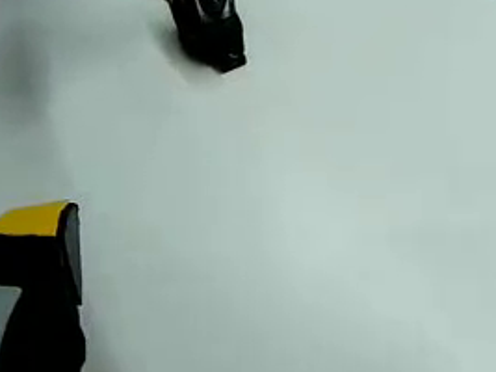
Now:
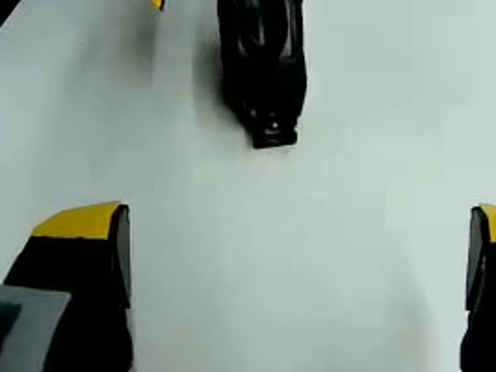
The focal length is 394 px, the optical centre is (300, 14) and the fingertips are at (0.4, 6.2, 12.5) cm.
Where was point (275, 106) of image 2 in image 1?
[228, 44]
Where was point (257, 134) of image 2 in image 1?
[221, 64]
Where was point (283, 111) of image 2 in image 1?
[233, 46]
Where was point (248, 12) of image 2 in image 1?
out of view
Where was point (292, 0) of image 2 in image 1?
out of view
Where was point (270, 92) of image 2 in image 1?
[220, 37]
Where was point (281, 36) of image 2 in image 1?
out of view
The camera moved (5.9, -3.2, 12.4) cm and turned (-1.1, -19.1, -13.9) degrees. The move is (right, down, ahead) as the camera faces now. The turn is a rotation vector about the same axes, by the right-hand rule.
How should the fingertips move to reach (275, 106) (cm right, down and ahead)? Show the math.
Same point in image 1: (228, 44)
Lens distortion: small
With the camera's turn undone = (228, 44) rotated by (1.1, 19.1, 13.9) degrees = (355, 34)
Parallax in x = 355 - 275 = 80 px
Pixels from centre = 355 - 300 = 55 px
Depth = (focal length * move right - pixels from centre * move ahead) / parallax = (394 * 5.9 - 55 * 12.4) / 80 = (2324.6 - 682) / 80 = 1642.6 / 80 = 20.5 cm
Right of the camera = (x - centre x) * depth / focal length = (275 - 300) * 20.5 / 394 = -1.3 cm
Down from the camera = (y - centre y) * depth / focal length = (106 - 14) * 20.5 / 394 = 4.8 cm
Offset = (right, down, depth) - fingertips = (-1.3, 4.8, 20.5) - (0.4, 6.2, 12.5) = (-1.7, -1.4, 8.0) cm
Would the fingertips close on that exact spot? no
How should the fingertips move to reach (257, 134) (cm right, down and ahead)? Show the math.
Same point in image 1: (221, 64)
Lens distortion: small
With the camera's turn undone = (221, 64) rotated by (1.1, 19.1, 13.9) degrees = (344, 51)
Parallax in x = 344 - 257 = 87 px
Pixels from centre = 344 - 300 = 44 px
Depth = (focal length * move right - pixels from centre * move ahead) / parallax = (394 * 5.9 - 44 * 12.4) / 87 = (2324.6 - 545.6) / 87 = 1779 / 87 = 20.4 cm
Right of the camera ≈ -2.3 cm
Down from the camera ≈ 6.4 cm
Offset = (right, down, depth) - fingertips = (-2.3, 6.4, 20.4) - (0.4, 6.2, 12.5) = (-2.7, 0.2, 7.9) cm
Would the fingertips close on that exact spot? no
